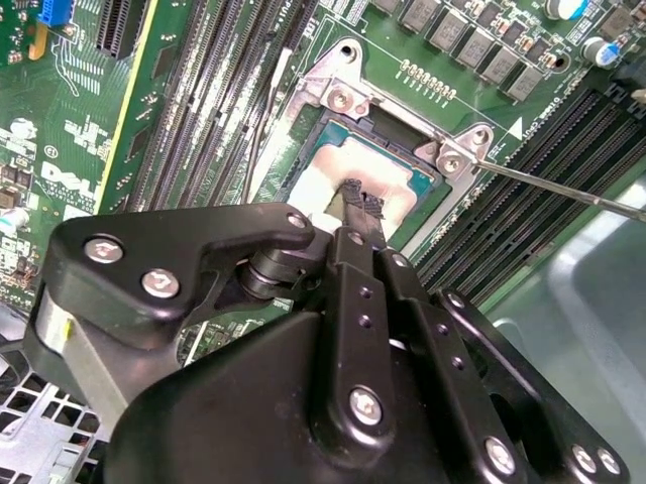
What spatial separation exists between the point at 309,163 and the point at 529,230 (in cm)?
9.4

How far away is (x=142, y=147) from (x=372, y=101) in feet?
0.270

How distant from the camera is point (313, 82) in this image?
134 millimetres

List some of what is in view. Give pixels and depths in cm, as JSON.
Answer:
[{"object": "cpu", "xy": [321, 180], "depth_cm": 14.9}]

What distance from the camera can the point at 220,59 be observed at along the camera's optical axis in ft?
0.431

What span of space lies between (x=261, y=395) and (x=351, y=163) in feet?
0.326

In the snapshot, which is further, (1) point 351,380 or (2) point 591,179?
(2) point 591,179

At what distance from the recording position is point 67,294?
66 mm

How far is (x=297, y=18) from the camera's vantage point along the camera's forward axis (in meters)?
0.124

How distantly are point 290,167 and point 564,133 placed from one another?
9.9 cm

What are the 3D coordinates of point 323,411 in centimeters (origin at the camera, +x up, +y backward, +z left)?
(-2.6, -6.1, 0.0)

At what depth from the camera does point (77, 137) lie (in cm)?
15.1

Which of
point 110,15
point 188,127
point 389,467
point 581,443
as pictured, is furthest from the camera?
point 188,127

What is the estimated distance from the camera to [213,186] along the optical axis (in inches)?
6.21

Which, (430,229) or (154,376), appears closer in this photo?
(154,376)

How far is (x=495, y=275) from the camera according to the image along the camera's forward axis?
0.178 m

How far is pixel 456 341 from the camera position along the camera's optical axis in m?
0.091

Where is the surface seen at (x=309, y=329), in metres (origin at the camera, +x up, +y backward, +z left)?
(-0.018, -0.082, 0.002)
